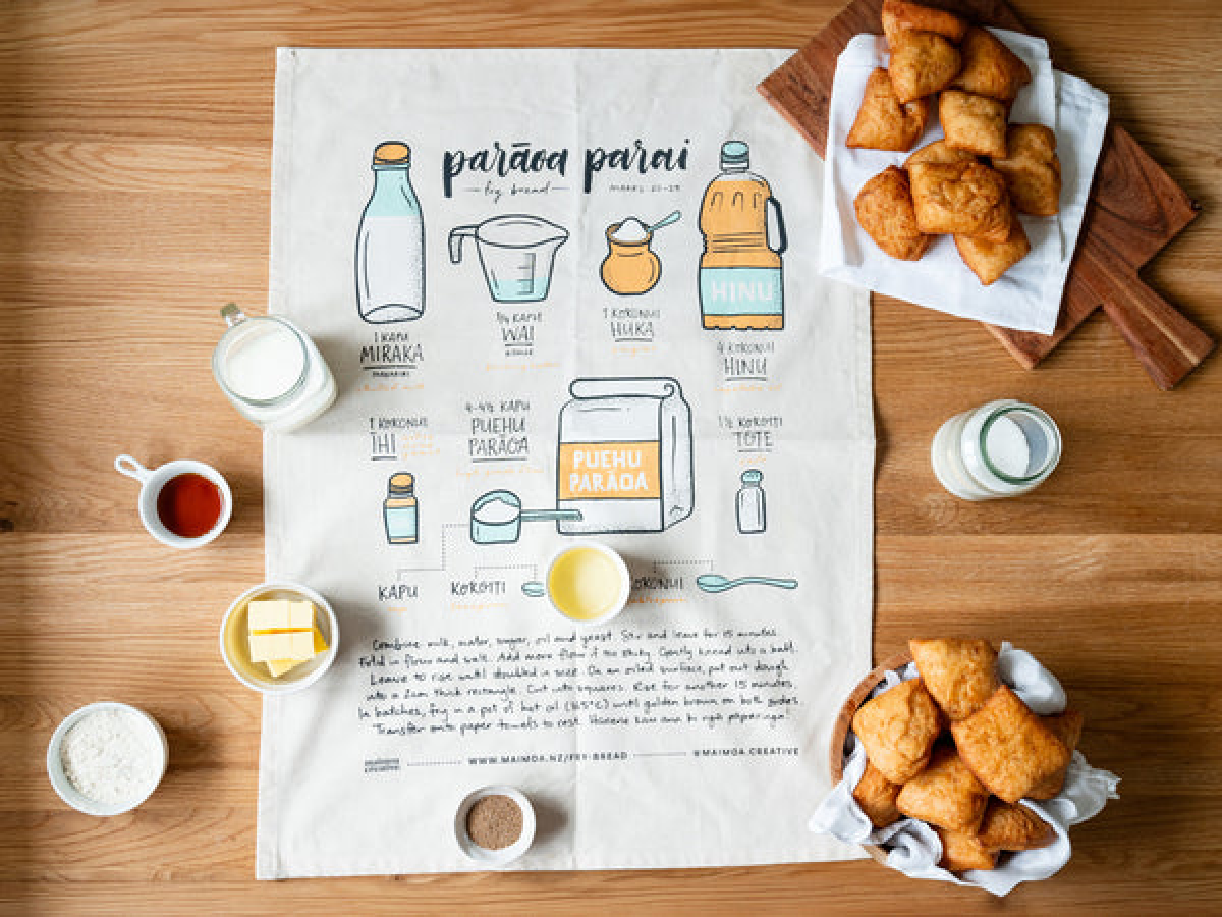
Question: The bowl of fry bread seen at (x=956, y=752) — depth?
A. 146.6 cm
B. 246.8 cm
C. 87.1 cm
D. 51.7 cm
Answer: C.

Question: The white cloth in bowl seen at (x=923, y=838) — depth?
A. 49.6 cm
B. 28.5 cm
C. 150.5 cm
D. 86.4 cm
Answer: D.

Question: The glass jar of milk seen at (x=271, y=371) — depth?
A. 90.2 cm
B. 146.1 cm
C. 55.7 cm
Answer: A.

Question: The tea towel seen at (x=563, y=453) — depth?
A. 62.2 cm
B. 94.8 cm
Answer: B.

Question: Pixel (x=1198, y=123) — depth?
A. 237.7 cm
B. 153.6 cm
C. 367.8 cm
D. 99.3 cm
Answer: D.

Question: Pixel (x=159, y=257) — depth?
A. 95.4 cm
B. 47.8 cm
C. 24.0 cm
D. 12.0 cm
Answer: A.

